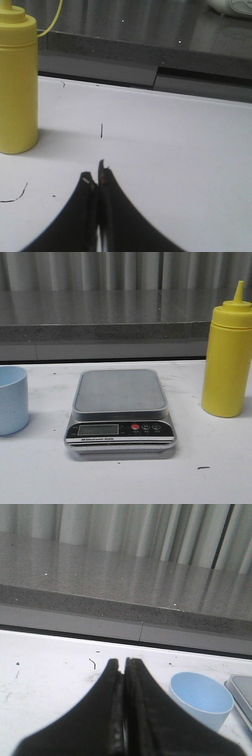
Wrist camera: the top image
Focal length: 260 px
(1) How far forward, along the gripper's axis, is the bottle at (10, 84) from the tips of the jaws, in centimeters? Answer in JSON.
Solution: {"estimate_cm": 17.6}
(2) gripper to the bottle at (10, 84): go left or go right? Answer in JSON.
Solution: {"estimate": "left"}
